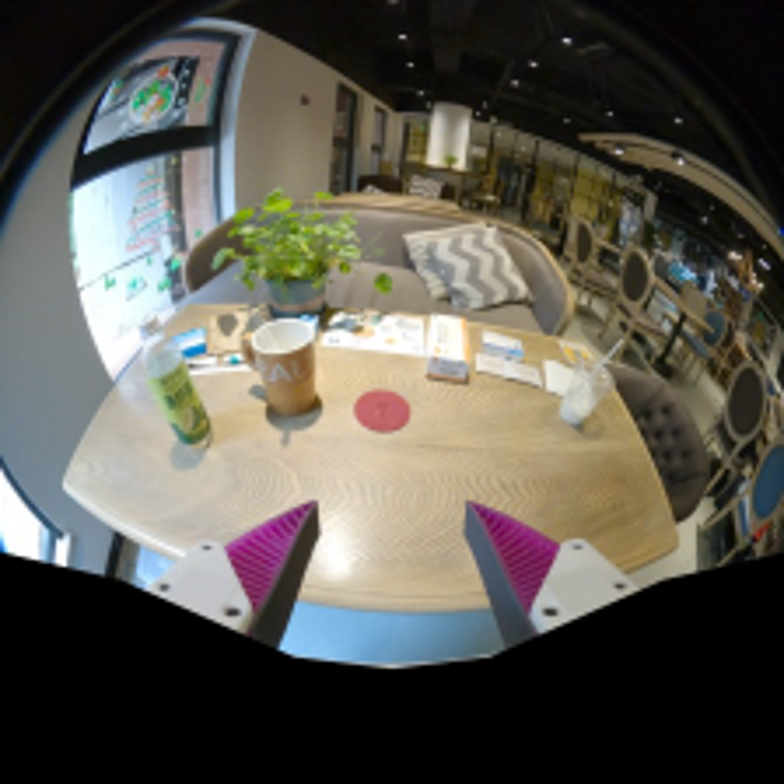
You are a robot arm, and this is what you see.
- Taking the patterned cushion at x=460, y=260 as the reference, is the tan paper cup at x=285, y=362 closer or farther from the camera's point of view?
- closer
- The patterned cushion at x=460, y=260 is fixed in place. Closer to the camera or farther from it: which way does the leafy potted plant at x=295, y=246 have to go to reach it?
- farther
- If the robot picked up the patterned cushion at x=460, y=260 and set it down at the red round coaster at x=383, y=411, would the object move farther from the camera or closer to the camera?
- closer
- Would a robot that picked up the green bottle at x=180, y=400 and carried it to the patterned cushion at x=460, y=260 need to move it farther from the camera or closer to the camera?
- farther
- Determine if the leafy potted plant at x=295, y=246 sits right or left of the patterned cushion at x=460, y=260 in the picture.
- left
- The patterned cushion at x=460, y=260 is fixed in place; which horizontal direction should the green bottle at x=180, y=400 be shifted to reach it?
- right
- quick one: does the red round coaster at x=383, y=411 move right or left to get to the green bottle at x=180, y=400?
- left
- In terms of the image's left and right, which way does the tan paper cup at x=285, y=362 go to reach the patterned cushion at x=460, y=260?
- right
